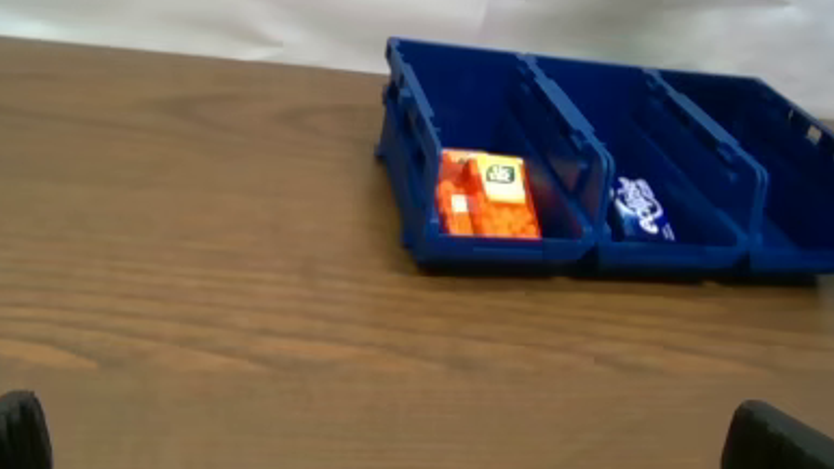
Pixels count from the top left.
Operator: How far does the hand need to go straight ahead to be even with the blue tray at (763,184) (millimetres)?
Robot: 298mm.
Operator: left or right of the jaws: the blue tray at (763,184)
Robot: Right.
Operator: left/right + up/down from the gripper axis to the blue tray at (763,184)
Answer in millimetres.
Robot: Right by 204mm / down by 104mm.
